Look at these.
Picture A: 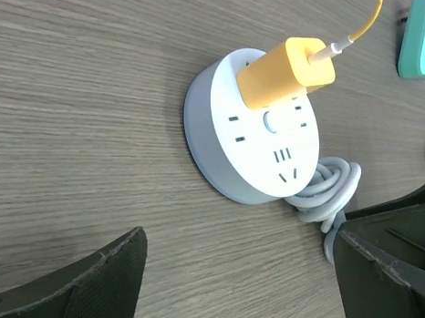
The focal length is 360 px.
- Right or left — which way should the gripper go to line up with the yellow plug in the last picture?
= right
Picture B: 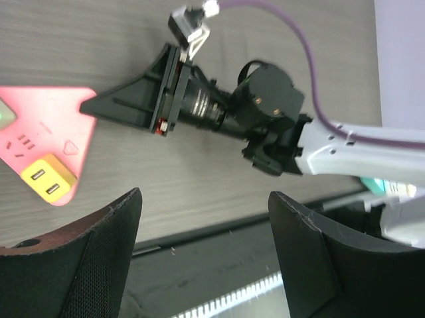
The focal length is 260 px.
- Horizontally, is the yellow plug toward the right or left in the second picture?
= left
